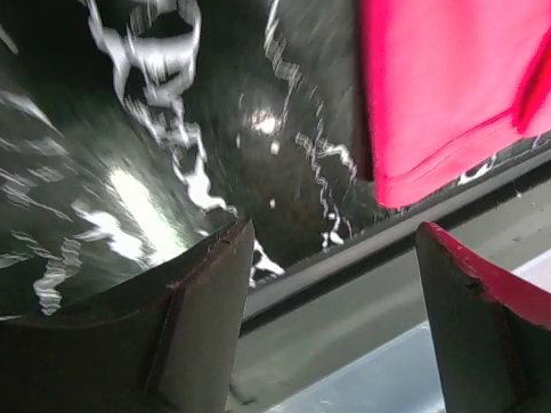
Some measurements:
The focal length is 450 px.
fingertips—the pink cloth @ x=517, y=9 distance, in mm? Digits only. 107
